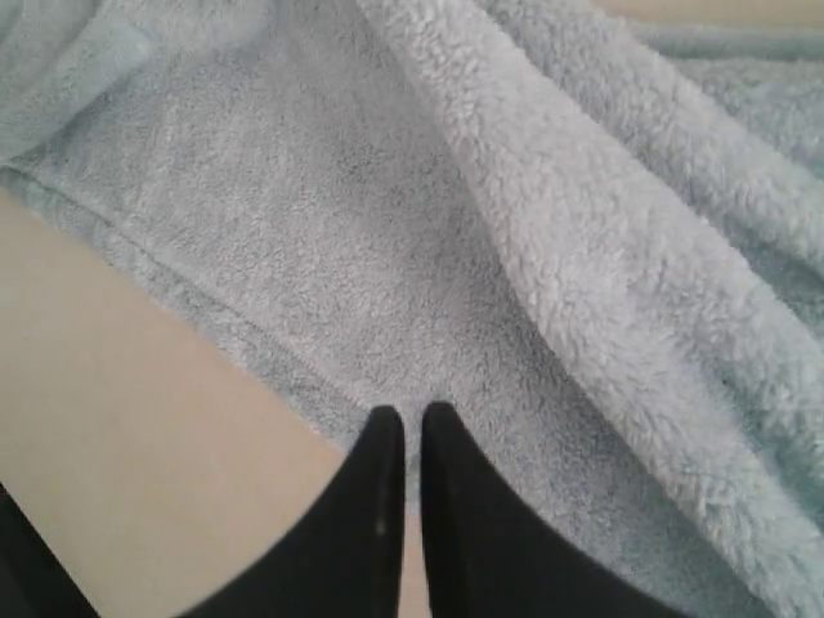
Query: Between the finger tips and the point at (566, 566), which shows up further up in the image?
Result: In the image, the finger tips appear further up.
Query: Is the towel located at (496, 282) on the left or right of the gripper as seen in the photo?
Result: Right, no doubt.
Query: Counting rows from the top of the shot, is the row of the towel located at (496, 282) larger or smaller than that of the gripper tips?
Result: The row number is smaller for the towel located at (496, 282).
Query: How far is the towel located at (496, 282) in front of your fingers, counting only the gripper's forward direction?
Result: Around 9.3 centimetres to go.
